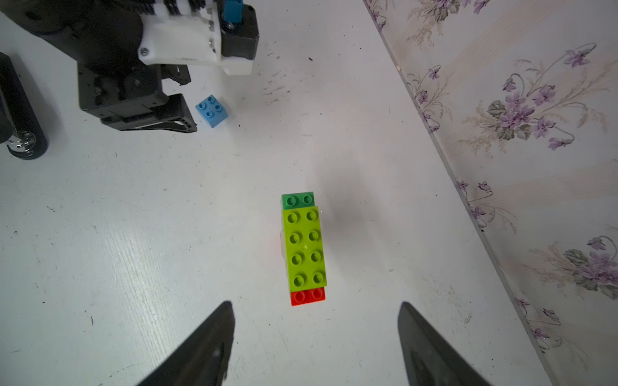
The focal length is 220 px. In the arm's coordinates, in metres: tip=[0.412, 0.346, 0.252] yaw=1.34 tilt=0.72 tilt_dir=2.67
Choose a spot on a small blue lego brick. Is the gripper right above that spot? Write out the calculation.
Small blue lego brick: at (211, 110)
Going straight down, the gripper lands at: (291, 283)
Offset right in the image ≈ -0.115 m
Offset up in the image ≈ 0.217 m
Image right, in the arm's axes = (cos(yaw), sin(yaw)) = (cos(1.34), sin(1.34)) = (0.229, 0.973)
Image up, in the arm's axes = (-sin(yaw), cos(yaw)) = (-0.973, 0.229)
Move = offset right * image right + offset up * image up = -0.115 * (0.229, 0.973) + 0.217 * (-0.973, 0.229) = (-0.237, -0.062) m
Target = tip + move = (0.412, 0.346) + (-0.237, -0.062) = (0.175, 0.284) m
Length of the move = sqrt((-0.237)^2 + (-0.062)^2) = 0.245 m
Lined up (within 0.02 m)? 0.245 >= 0.02, so no
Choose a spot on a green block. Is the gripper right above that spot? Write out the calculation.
Green block: at (305, 264)
Going straight down, the gripper lands at: (291, 283)
Offset right in the image ≈ 0.012 m
Offset up in the image ≈ 0.015 m
Image right, in the arm's axes = (cos(yaw), sin(yaw)) = (cos(1.34), sin(1.34)) = (0.229, 0.973)
Image up, in the arm's axes = (-sin(yaw), cos(yaw)) = (-0.973, 0.229)
Move = offset right * image right + offset up * image up = 0.012 * (0.229, 0.973) + 0.015 * (-0.973, 0.229) = (-0.012, 0.015) m
Target = tip + move = (0.412, 0.346) + (-0.012, 0.015) = (0.400, 0.361) m
Length of the move = sqrt((-0.012)^2 + 0.015^2) = 0.019 m
Lined up (within 0.02 m)? 0.019 < 0.02, so yes
